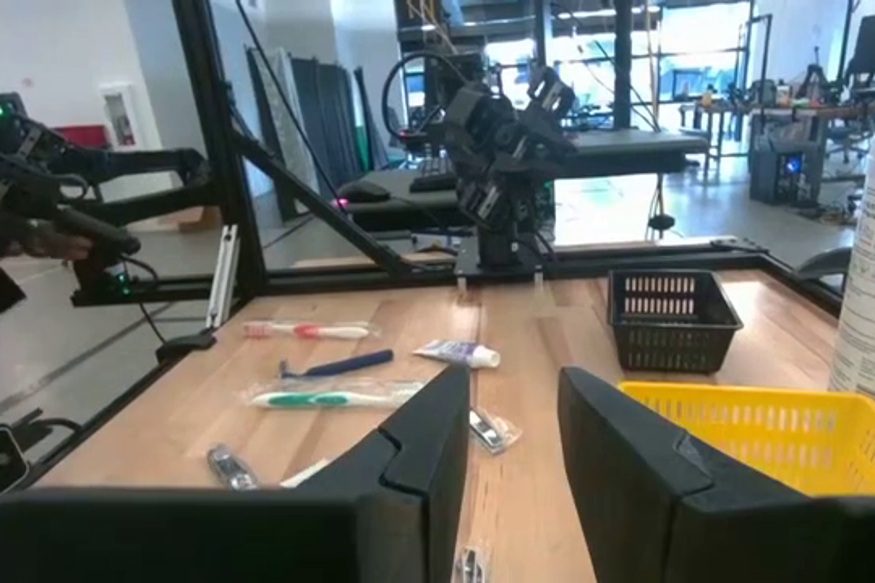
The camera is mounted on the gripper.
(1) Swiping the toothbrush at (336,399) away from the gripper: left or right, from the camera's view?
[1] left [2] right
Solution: [1]
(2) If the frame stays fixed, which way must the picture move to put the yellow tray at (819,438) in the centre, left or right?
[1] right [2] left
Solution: [2]
